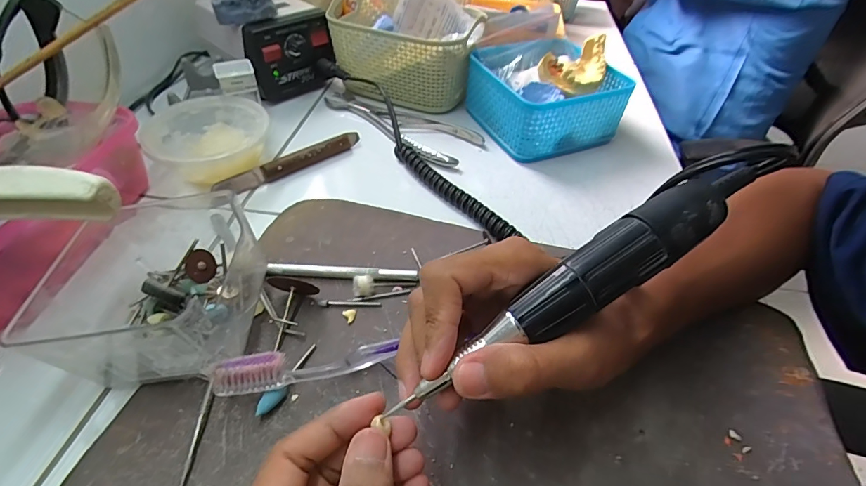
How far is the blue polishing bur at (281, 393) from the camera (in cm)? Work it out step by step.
Edge pixels: (316, 348), (255, 409)
Physical size ≈ 5.0 cm
Apparent size = √((316 − 255)² + (409 − 348)²) = 86 px
Focal length ≈ 420 px
Distance = focal length × physical size ÷ apparent size = 420 × 5.0 ÷ 86 = 24.4 cm
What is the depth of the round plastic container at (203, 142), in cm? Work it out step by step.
Edge pixels: (136, 139), (266, 139)
Physical size ≈ 11.8 cm
Apparent size = 266 − 136 = 130 px
Distance = focal length × physical size ÷ apparent size = 420 × 11.8 ÷ 130 = 38.1 cm
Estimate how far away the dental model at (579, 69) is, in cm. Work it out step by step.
Edge pixels: (538, 65), (607, 65)
Physical size ≈ 7.3 cm
Apparent size = 607 − 538 = 69 px
Distance = focal length × physical size ÷ apparent size = 420 × 7.3 ÷ 69 = 44.4 cm
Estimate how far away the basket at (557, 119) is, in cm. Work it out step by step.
Edge pixels: (465, 92), (632, 92)
Physical size ≈ 18.0 cm
Apparent size = 632 − 465 = 167 px
Distance = focal length × physical size ÷ apparent size = 420 × 18.0 ÷ 167 = 45.3 cm
